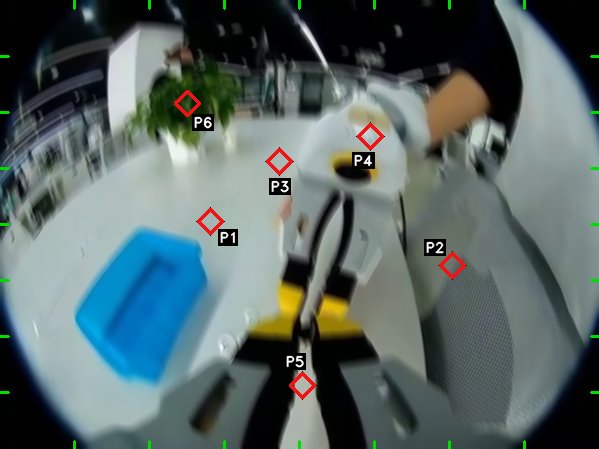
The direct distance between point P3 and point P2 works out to 0.505 metres.
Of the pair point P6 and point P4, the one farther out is point P6.
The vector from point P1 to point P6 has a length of 0.336 metres.
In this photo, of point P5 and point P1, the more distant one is point P1.
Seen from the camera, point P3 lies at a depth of 0.557 metres.
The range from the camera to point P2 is 0.210 metres.
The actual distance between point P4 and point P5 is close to 0.197 metres.
